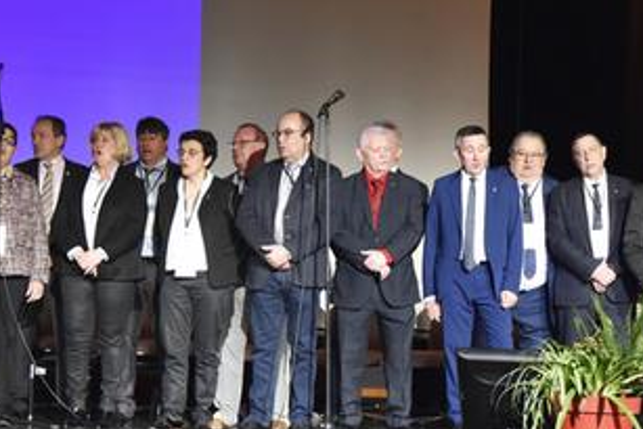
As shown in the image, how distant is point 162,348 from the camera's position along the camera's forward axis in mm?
7615

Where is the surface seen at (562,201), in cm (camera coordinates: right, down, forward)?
(108, -6, 782)

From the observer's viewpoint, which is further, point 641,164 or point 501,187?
point 641,164

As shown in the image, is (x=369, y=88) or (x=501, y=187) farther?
(x=369, y=88)

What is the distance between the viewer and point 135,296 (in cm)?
762

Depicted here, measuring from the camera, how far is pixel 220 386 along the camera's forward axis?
25.5ft

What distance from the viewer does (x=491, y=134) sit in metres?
9.88

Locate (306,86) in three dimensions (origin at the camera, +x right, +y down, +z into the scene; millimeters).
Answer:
(-81, -702, 9492)

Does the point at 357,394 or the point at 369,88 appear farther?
the point at 369,88

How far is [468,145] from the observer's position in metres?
7.79

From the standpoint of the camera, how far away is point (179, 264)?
24.9 feet

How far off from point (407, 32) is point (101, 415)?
10.3 feet

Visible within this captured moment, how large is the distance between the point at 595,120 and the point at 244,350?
9.40 ft

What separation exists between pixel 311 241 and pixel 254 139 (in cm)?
77

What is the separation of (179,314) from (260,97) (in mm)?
2121

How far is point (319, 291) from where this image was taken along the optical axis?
796 cm

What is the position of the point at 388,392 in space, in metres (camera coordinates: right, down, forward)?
(0.29, 0.78, 7.56)

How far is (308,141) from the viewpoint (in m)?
7.58

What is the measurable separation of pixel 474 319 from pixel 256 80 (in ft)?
7.25

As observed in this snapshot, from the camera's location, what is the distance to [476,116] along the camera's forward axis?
974 cm

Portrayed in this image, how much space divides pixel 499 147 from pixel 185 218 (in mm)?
2838
